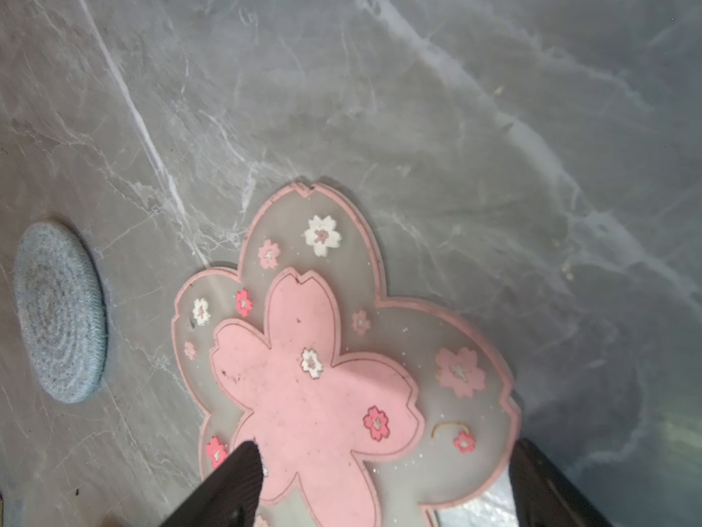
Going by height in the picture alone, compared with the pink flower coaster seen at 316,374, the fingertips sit lower.
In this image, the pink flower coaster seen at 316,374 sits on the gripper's left.
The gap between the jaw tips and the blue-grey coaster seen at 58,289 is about 227 millimeters.
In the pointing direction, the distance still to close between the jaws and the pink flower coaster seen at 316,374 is 35 millimeters.
